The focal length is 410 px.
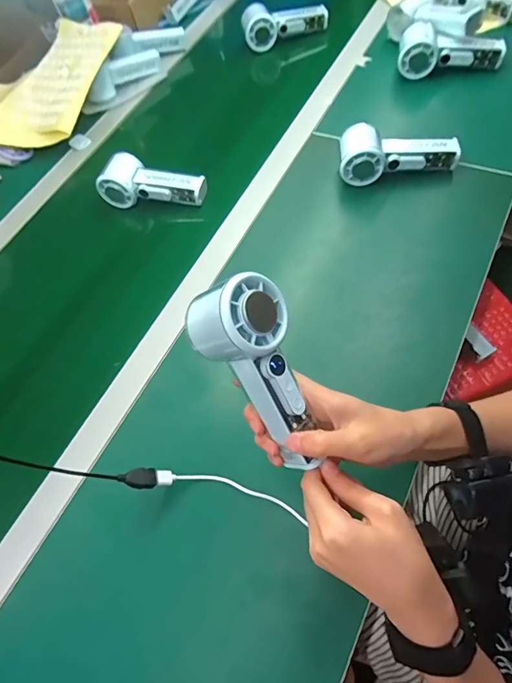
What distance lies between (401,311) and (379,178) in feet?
0.695

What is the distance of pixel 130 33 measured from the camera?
31.67 inches

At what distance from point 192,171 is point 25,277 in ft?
1.747

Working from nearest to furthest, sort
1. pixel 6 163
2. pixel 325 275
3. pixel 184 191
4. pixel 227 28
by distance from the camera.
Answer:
pixel 325 275, pixel 184 191, pixel 6 163, pixel 227 28

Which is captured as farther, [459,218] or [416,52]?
[416,52]

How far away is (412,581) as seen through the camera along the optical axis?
264 mm

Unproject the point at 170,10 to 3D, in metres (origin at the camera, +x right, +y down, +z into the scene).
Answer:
(-0.184, -0.719, 0.888)

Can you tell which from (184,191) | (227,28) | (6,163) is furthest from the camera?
(227,28)

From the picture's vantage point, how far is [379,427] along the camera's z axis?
303mm

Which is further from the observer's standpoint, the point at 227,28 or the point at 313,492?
the point at 227,28

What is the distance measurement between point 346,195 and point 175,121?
0.609 metres

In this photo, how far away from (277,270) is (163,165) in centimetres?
70.8

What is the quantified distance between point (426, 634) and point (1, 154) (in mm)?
892

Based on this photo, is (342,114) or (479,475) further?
(342,114)

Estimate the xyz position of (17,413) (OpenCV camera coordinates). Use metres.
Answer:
(-0.423, 0.128, 0.727)

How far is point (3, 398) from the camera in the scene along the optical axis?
71.9 centimetres

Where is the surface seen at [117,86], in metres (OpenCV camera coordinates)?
(-0.270, -0.497, 0.797)

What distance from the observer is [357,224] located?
1.831 feet

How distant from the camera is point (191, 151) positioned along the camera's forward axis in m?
1.046

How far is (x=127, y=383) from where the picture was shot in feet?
1.537

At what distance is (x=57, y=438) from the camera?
761 mm

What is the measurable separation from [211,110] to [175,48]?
150mm

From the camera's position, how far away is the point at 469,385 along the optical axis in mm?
708
